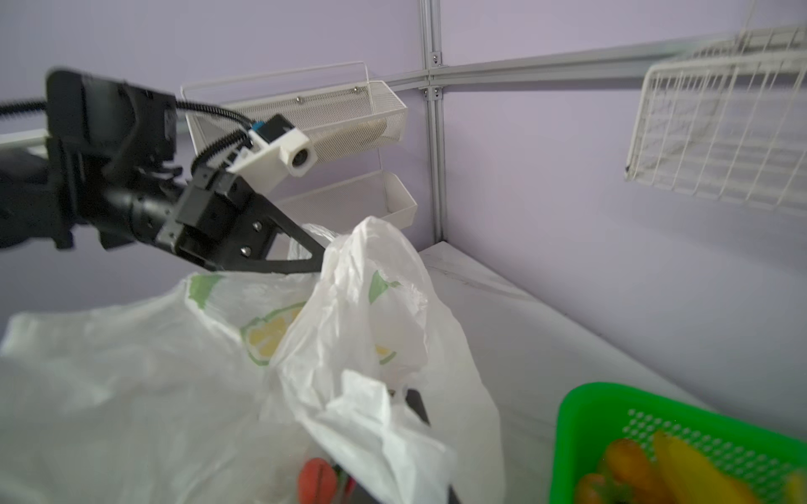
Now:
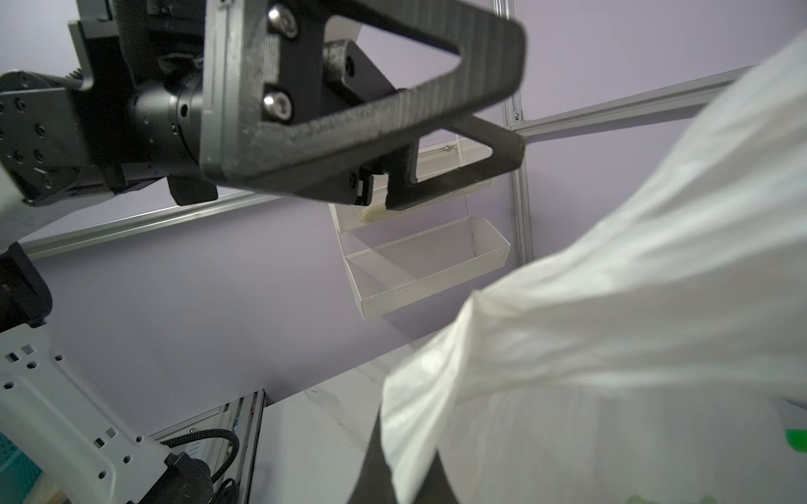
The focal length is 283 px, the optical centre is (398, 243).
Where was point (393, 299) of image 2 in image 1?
hidden
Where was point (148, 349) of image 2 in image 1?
out of view
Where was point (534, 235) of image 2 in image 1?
[448, 190]
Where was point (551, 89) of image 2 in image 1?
[472, 32]
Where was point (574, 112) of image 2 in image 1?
[490, 64]
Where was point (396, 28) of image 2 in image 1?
moved
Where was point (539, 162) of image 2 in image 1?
[458, 114]
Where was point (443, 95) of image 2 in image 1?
moved
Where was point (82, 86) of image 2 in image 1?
moved
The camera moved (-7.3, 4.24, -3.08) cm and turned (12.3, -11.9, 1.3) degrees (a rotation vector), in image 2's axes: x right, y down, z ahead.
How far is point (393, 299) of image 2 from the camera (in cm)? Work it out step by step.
In image 1: hidden, so can't triangulate
Depth ≈ 53.3 cm
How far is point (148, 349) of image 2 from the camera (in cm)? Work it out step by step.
In image 1: out of view, so can't triangulate
Depth ≈ 54.4 cm
